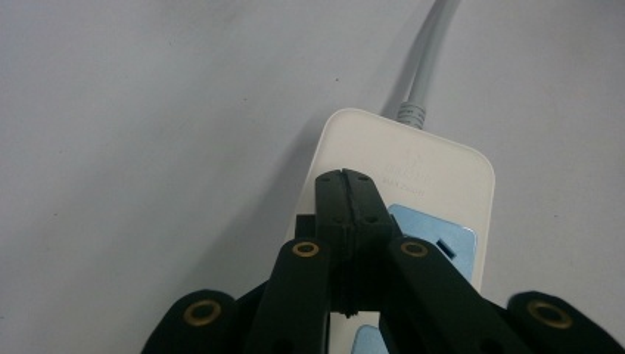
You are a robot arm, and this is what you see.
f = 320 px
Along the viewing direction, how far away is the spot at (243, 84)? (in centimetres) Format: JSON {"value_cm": 15.8}
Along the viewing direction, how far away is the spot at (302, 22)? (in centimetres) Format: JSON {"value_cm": 17.2}
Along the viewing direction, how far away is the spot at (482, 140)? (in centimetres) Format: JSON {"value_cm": 16.2}
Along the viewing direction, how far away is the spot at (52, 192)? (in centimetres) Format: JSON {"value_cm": 13.4}
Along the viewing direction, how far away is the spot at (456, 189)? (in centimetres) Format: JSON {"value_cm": 12.2}
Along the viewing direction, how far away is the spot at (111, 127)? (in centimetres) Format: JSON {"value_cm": 14.5}
